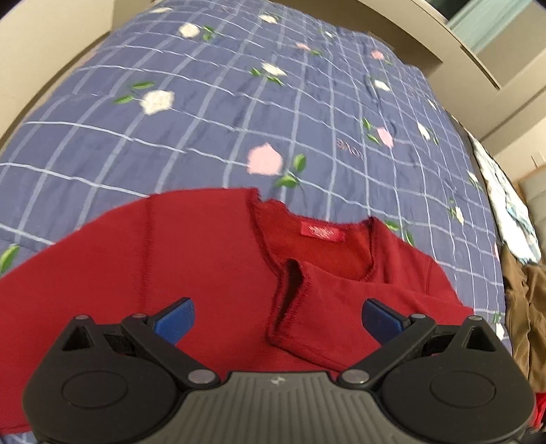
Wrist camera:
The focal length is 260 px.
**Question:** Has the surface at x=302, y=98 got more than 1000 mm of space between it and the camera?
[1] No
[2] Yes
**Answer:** 1

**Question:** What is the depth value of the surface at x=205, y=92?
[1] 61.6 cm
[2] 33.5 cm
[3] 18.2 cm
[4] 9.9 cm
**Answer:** 2

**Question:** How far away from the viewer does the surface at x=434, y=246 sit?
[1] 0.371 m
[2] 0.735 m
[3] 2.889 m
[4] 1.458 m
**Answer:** 1

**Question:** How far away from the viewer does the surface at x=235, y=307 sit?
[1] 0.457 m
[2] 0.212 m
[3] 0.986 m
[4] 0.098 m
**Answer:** 2

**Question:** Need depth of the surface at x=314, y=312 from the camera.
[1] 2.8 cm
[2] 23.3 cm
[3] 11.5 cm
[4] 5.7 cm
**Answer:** 2

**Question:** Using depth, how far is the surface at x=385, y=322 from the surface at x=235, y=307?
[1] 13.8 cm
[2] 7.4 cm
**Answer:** 1

